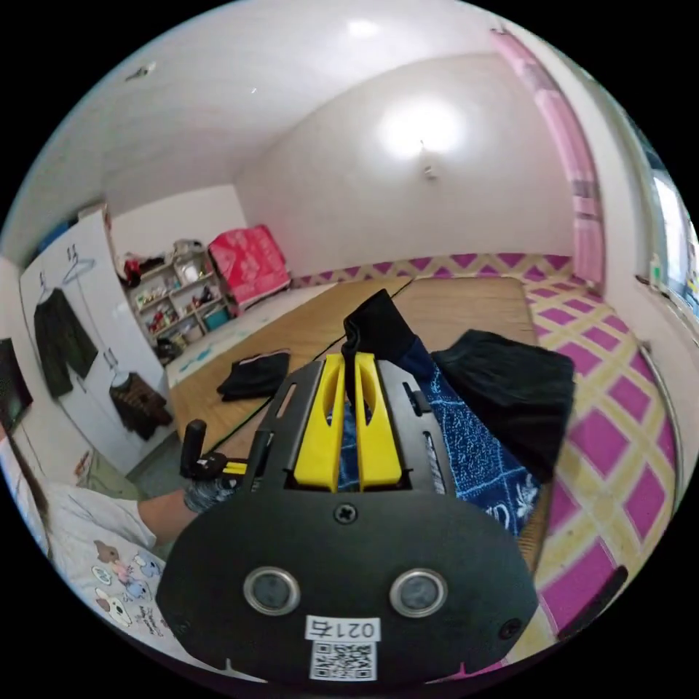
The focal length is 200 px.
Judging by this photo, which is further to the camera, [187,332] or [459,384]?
[187,332]

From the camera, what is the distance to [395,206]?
1.65 m

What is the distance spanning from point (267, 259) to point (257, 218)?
2.710 ft

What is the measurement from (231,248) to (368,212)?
6.332 ft

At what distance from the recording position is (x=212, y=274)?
237.4 centimetres

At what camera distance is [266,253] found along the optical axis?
2729 mm

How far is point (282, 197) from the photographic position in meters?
2.24

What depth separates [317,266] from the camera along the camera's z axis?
2.65 m

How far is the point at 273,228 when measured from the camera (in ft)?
8.77

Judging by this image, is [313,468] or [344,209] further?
[344,209]

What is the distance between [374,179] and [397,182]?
0.25m

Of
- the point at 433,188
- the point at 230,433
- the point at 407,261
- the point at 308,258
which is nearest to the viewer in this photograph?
the point at 230,433

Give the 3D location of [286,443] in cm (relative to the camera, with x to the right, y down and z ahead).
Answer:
(-2.4, 3.2, 6.9)

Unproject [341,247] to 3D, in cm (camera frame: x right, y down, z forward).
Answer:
(-11.5, -131.8, 227.8)

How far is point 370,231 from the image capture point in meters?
1.96

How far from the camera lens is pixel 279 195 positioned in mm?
2250

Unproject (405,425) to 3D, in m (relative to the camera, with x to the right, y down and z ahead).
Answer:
(0.021, 0.027, 0.075)

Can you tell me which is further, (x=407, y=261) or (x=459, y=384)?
(x=407, y=261)

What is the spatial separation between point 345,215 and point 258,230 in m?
1.54

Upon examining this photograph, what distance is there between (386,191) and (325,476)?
2.27 meters

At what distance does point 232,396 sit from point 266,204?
3078mm

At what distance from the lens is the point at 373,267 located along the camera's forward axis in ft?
7.16

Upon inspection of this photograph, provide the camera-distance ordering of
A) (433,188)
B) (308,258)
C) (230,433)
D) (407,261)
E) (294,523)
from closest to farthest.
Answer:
(294,523) → (230,433) → (433,188) → (407,261) → (308,258)
